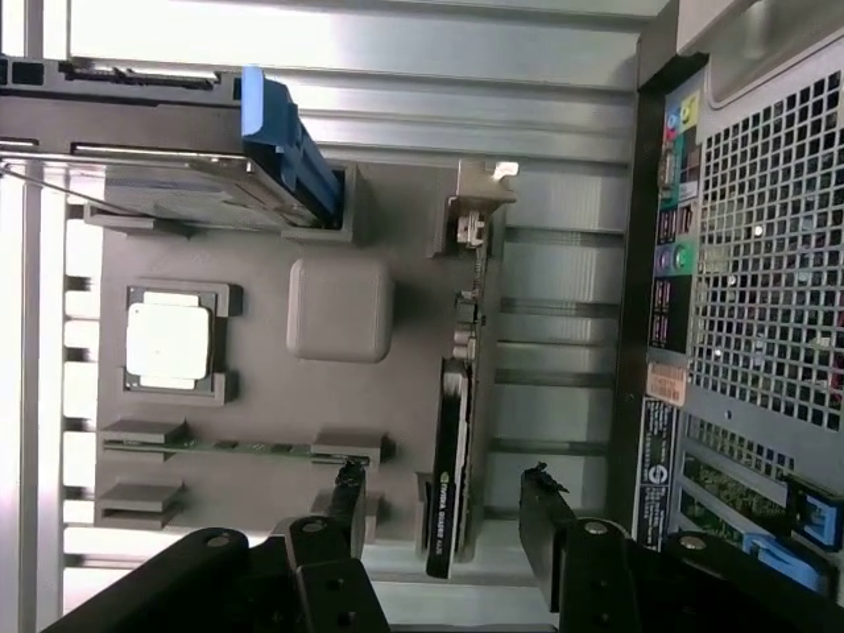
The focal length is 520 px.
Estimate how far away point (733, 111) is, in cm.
21.3
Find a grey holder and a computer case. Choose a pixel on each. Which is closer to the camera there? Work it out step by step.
Grey holder: at (342, 309), depth ≈ 14.5 cm
Computer case: at (751, 264), depth ≈ 19.7 cm
Depths: 14.5 < 19.7
Closer: grey holder
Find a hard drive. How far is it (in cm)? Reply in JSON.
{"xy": [173, 189], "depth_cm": 17.1}
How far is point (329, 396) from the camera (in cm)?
28.8
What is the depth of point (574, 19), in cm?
28.4
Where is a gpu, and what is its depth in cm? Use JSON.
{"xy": [451, 435], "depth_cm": 21.4}
